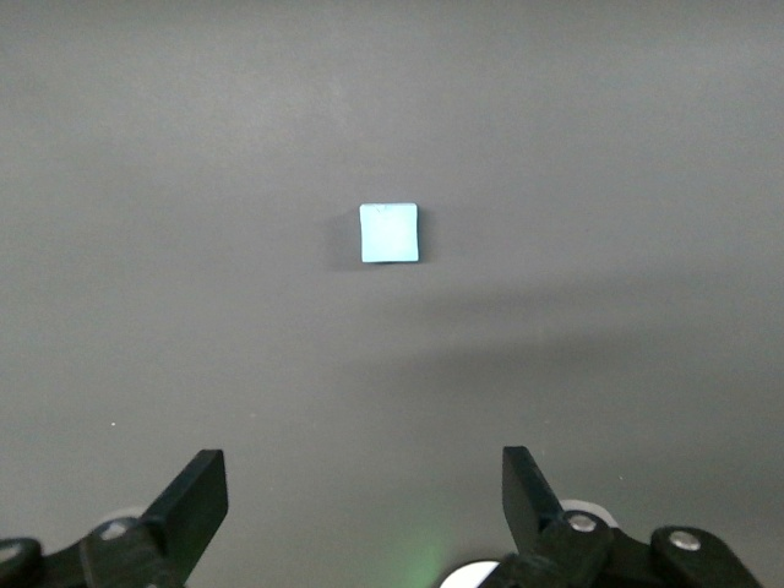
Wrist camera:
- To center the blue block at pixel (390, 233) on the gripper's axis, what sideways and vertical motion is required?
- 4 millimeters to the right, 102 millimeters up.
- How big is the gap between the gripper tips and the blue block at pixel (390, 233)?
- 361 millimeters.
